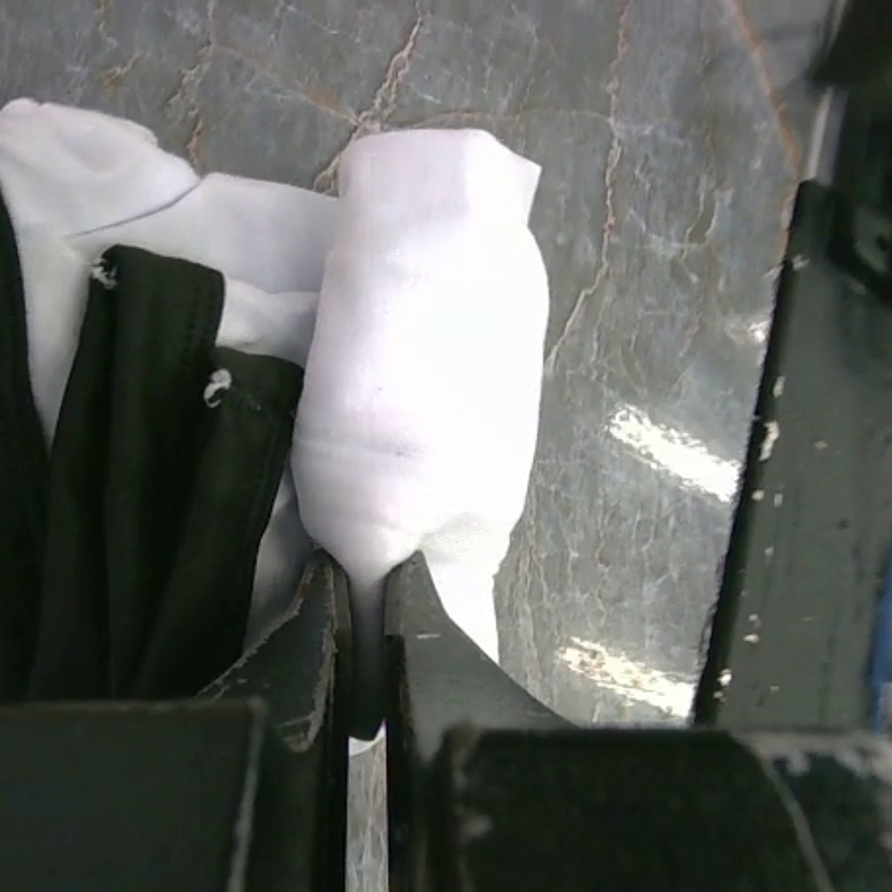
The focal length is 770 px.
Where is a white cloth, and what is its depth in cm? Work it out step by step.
Pixel: (420, 400)
Edge pixels: (393, 566), (467, 132)
Size in pixels = √((467 − 393)² + (566 − 132)²) = 440 px
Real size ≈ 7.5 cm
Distance from the camera = focal length × real size / size in pixels = 770 × 7.5 / 440 = 13.1 cm
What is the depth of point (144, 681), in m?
0.12
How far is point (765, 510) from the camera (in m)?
0.22
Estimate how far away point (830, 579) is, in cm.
22.7
